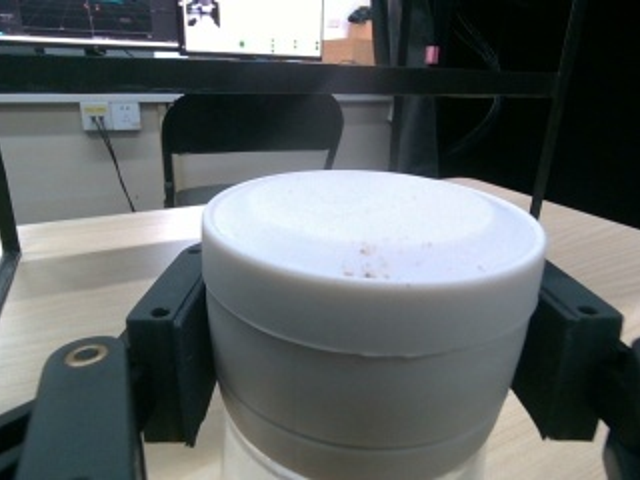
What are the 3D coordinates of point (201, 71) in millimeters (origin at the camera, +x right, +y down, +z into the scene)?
(-67, -95, 243)

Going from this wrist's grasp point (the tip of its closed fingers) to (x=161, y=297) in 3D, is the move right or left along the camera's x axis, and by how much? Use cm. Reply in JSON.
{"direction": "left", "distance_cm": 3.6}

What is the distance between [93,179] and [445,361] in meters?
1.439

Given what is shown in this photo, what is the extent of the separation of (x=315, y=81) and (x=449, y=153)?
1.309 meters

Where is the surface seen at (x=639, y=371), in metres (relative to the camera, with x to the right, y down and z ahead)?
(0.047, 0.019, 0.064)

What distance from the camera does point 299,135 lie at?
3.286 feet

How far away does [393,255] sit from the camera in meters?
0.064

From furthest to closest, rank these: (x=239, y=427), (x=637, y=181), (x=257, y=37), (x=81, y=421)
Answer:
(x=257, y=37) > (x=637, y=181) > (x=239, y=427) > (x=81, y=421)

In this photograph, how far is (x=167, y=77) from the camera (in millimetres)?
235

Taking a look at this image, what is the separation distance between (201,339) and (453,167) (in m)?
1.532

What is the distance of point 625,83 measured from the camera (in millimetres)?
1153

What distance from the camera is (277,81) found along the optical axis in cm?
26.7

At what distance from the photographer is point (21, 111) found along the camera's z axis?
1.150m

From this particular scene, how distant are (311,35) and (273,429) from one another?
6.420ft

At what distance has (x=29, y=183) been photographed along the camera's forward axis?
121.1 cm

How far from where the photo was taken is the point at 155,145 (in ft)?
4.500

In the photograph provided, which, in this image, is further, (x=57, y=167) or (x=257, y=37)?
(x=257, y=37)

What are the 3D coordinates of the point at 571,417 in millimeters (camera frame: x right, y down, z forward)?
(43, 31, 75)

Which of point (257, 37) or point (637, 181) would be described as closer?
point (637, 181)

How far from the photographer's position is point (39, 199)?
1.237 metres

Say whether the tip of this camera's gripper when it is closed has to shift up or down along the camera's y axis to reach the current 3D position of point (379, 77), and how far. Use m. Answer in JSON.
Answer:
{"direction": "up", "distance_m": 0.119}

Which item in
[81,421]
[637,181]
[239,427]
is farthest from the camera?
[637,181]

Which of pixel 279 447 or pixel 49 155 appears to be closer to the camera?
pixel 279 447

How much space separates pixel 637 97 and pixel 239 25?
1357mm

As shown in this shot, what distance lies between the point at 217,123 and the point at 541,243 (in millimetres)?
942

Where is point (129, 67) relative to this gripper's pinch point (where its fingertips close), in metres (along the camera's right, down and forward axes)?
(-0.107, -0.098, 0.111)

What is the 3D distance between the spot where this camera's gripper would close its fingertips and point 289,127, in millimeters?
917
